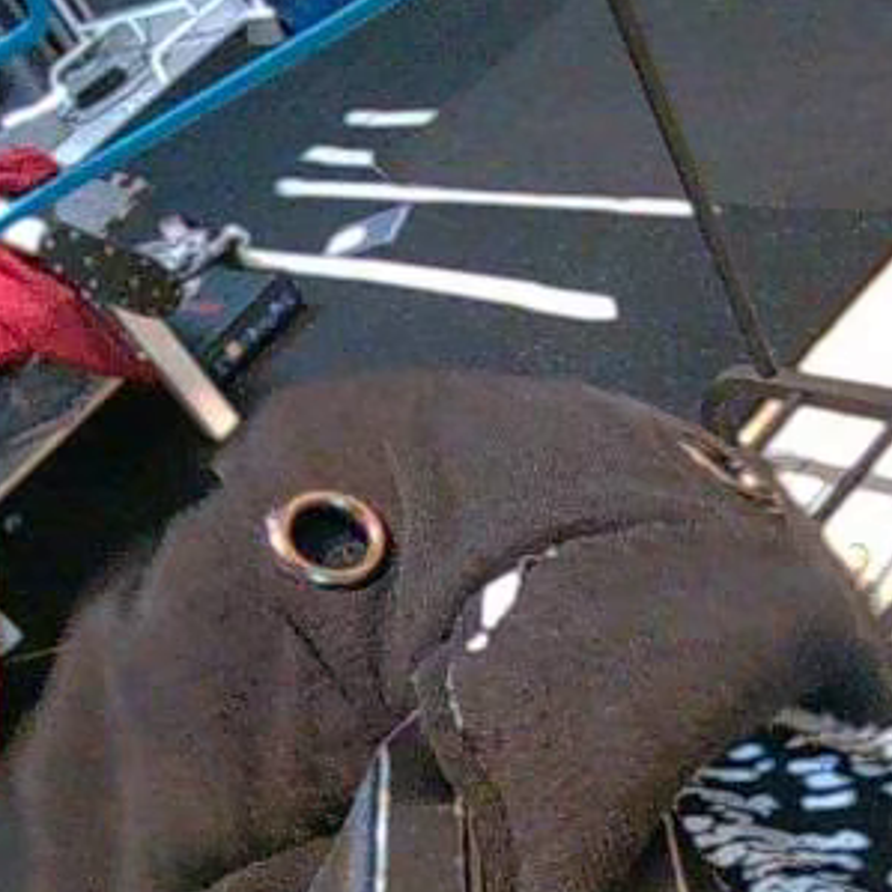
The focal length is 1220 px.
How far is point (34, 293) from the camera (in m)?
1.35
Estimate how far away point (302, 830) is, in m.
0.12
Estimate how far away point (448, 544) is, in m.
0.11
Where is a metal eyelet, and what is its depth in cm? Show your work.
Pixel: (326, 538)
Endpoints: (267, 538), (386, 538)
Span in the image = 386 - 267 = 119 px
Real span ≈ 1.2 cm
Depth = focal length · real span / span in the image = 1220 · 1.2 / 119 = 12.3 cm
